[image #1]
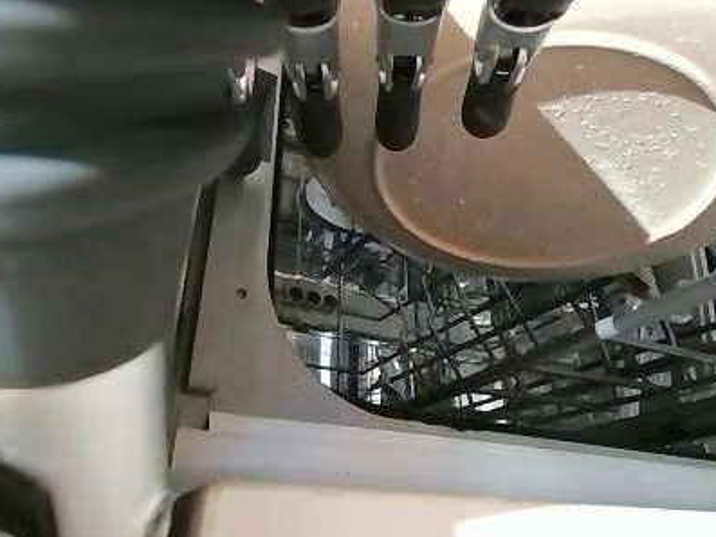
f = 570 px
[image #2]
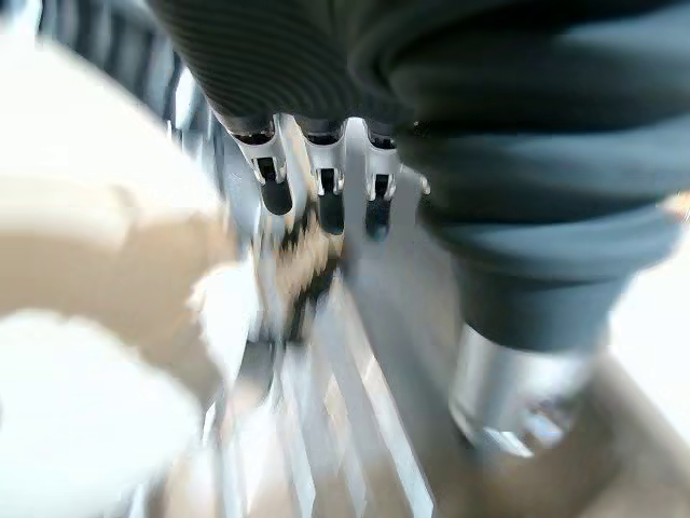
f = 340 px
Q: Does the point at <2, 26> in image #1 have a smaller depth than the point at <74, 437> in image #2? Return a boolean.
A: True
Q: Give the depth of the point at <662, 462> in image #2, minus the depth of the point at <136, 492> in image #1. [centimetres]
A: 6.5cm
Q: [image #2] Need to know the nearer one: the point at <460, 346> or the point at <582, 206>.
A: The point at <582, 206>
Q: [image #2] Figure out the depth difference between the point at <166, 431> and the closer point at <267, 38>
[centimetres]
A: Approx. 8.4cm
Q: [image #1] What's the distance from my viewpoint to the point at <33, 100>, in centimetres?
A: Approx. 4.7cm
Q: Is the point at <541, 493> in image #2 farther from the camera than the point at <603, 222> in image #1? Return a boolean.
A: False
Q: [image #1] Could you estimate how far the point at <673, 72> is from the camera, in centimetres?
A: Approx. 20.8cm
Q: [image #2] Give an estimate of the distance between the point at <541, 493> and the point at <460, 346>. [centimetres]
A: Approx. 11.7cm
